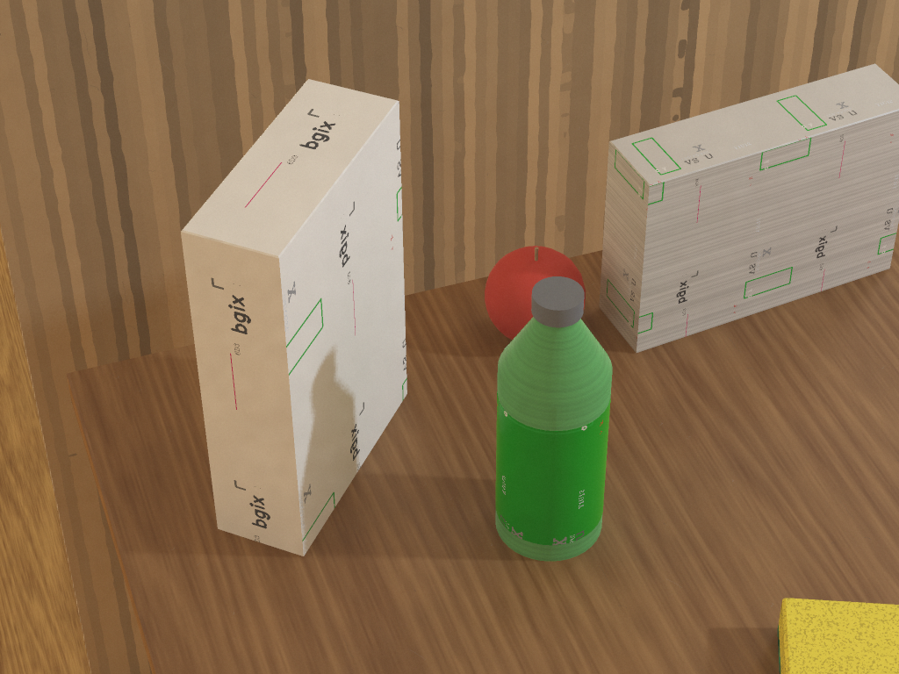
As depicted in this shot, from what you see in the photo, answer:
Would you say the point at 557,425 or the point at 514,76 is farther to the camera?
the point at 514,76

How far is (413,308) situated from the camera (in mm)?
1400

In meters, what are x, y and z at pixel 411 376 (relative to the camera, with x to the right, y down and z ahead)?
(-0.026, 0.027, 1.348)

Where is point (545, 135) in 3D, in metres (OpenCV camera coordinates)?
(0.086, -0.180, 1.747)

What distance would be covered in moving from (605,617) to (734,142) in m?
0.333

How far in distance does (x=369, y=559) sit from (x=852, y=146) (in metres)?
0.433

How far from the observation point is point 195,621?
1.186 metres

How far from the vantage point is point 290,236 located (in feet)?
3.528

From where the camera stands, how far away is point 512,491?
1.194 m

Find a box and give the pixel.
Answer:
(751, 206)

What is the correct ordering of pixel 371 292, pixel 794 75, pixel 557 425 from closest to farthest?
pixel 557 425, pixel 371 292, pixel 794 75

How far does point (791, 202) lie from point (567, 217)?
49.9 centimetres

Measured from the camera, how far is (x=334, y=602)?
1197 millimetres

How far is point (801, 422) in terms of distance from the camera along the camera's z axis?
1.312m

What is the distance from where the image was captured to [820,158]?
1321 mm

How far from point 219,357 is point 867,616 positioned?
40.9 cm

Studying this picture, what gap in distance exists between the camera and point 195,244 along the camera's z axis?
42.60 inches
